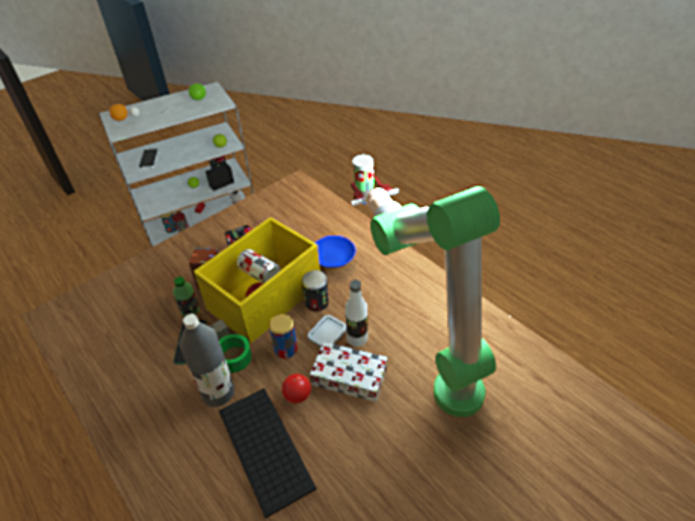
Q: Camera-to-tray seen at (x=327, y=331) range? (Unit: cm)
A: About 155 centimeters
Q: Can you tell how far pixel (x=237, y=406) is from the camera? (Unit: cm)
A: About 137 centimeters
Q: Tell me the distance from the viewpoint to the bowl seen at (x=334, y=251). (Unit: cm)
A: About 178 centimeters
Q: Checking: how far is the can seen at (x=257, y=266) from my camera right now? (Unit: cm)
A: About 151 centimeters
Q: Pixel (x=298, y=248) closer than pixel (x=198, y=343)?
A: No
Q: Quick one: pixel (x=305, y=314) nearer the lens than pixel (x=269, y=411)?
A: No
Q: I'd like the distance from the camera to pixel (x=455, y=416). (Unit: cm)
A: About 135 centimeters
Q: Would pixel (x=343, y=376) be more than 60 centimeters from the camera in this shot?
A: Yes
